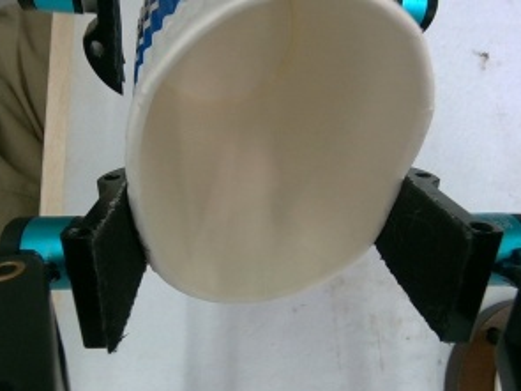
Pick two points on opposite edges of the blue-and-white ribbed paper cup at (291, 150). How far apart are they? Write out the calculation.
Actual size: about 6.6 cm
Opposite edges: (128, 150), (417, 150)
Size in the image = 417 - 128 = 289 px
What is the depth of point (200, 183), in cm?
11.2
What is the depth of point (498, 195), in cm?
22.9
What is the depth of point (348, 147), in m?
0.102
